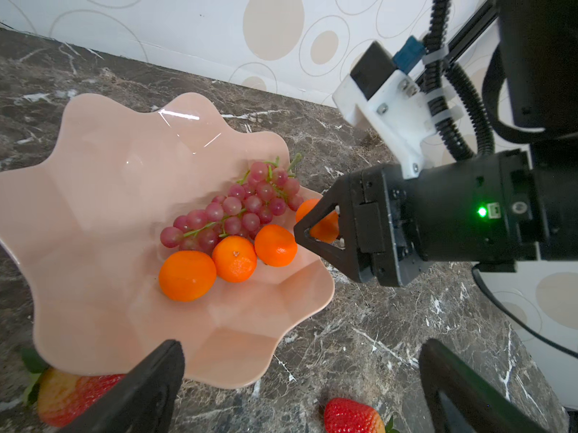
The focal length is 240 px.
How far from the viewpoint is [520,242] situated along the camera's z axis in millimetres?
110

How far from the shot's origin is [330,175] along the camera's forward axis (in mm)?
428

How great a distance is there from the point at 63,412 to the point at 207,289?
0.100m

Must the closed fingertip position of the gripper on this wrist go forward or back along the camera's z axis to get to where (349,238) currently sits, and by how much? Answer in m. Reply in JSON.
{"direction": "forward", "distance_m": 0.061}

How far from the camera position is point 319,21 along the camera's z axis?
0.413 m

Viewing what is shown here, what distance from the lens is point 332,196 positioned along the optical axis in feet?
0.551

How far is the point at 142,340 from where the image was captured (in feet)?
0.533

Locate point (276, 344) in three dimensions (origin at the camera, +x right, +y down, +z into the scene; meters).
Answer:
(-0.009, 0.091, 0.185)

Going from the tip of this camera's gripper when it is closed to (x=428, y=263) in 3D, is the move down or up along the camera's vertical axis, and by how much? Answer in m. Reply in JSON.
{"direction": "up", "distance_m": 0.021}

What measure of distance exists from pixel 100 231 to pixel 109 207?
0.071 feet

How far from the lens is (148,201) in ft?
0.791

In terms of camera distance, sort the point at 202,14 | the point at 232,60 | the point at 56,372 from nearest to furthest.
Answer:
the point at 56,372 → the point at 202,14 → the point at 232,60

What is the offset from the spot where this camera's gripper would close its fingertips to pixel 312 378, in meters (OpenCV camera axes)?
(0.020, 0.101, 0.148)

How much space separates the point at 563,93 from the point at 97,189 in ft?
0.940

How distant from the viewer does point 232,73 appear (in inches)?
16.81

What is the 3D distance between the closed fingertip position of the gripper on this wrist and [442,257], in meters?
0.102

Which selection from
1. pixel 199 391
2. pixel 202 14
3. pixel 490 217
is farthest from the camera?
pixel 202 14

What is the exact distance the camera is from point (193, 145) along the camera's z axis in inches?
10.66

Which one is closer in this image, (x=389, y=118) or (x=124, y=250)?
(x=389, y=118)

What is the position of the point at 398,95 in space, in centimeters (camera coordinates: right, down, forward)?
(7.4, -7.7, 16.0)

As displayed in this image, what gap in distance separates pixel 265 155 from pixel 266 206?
0.065m

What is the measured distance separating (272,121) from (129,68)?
0.206 meters

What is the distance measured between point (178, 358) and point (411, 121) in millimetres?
179

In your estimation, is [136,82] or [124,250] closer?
[124,250]

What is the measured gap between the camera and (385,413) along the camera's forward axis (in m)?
0.258

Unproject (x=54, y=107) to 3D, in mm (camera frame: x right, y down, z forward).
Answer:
(-237, -104, 257)

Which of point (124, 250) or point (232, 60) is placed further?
point (232, 60)
